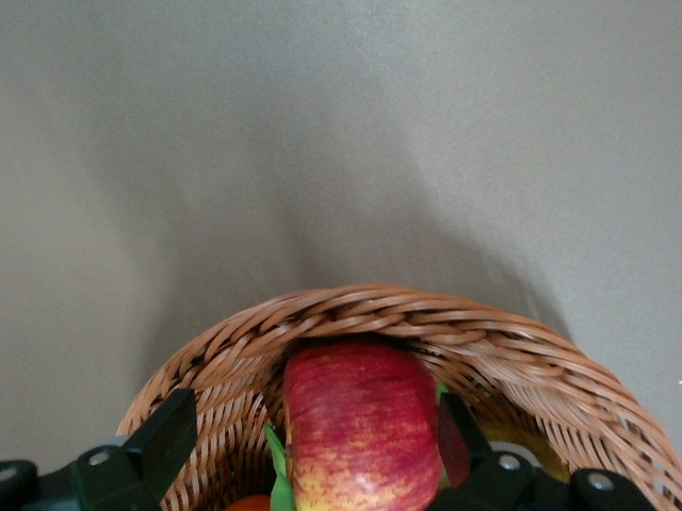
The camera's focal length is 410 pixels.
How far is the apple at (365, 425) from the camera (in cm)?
14.5
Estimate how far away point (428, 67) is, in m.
0.186
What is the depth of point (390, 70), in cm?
18.8
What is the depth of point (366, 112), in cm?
19.3
